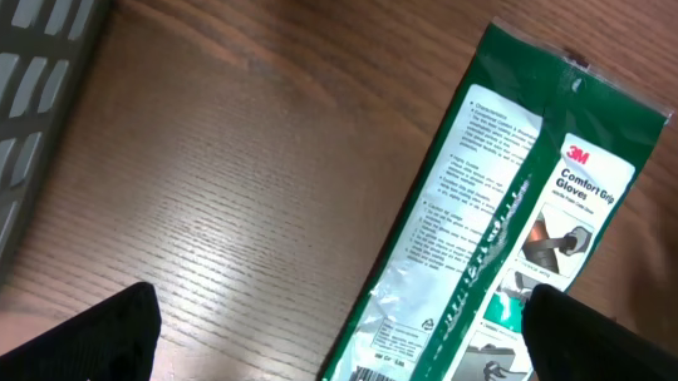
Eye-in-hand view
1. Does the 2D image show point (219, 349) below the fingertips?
yes
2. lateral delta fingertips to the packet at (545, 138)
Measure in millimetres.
right 130
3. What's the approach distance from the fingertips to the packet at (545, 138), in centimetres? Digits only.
16.5
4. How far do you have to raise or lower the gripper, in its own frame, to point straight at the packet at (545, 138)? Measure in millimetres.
down 26
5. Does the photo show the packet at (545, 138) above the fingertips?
yes
